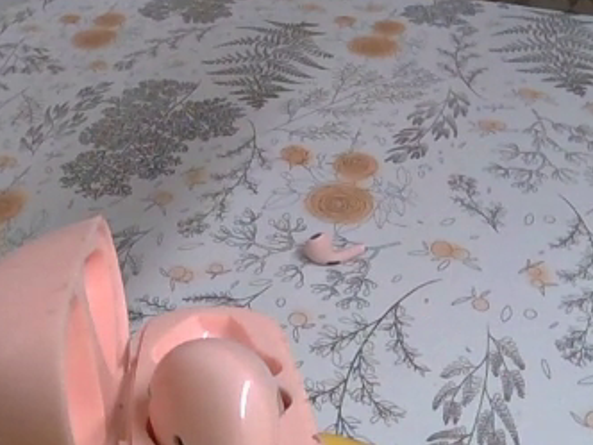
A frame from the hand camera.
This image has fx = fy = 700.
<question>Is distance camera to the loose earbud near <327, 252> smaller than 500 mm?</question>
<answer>Yes.</answer>
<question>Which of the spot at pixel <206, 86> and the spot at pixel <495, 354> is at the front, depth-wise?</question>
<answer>Looks like the spot at pixel <495, 354>.</answer>
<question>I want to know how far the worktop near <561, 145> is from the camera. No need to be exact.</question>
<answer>That's 467 mm.</answer>
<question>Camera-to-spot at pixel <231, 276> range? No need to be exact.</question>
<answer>It's 361 mm away.</answer>
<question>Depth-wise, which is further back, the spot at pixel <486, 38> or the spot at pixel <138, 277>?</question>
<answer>I think the spot at pixel <486, 38>.</answer>
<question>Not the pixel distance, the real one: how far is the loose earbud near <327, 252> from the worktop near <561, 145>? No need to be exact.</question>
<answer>approx 192 mm</answer>
